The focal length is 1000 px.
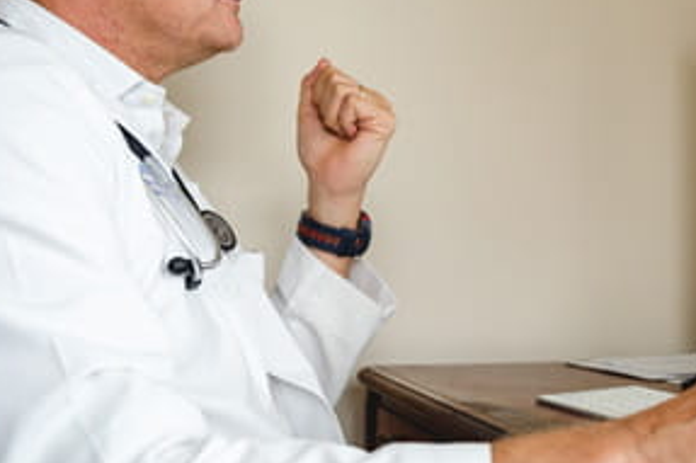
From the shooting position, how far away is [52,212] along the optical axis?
0.71m

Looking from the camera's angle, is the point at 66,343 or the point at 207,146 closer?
the point at 66,343

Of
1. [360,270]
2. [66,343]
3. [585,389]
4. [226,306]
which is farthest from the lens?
[360,270]

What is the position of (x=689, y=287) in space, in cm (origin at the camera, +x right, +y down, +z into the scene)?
(57, 10, 162)

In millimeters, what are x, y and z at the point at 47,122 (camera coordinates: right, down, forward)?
(-211, -80, 756)

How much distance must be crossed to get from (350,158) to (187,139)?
0.92 feet

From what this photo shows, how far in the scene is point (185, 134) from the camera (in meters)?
1.50

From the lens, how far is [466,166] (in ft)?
5.14

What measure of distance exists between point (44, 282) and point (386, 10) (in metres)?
0.98

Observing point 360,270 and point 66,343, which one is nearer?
point 66,343

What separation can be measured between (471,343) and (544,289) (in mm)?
145

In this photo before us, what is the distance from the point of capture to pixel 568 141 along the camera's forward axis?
1.60m

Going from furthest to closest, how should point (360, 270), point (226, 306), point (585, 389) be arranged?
point (360, 270) → point (585, 389) → point (226, 306)

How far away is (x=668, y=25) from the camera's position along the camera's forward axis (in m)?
1.63

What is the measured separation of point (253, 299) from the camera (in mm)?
1069

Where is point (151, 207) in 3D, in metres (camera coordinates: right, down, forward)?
(-0.16, -0.02, 0.89)

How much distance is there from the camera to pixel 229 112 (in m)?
1.51

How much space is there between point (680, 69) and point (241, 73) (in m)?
0.73

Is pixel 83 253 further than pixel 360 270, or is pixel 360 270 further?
pixel 360 270

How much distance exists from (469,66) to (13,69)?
2.97ft

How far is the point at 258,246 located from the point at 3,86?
2.51ft

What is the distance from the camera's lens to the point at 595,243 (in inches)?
62.8

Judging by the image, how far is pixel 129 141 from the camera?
0.95 m
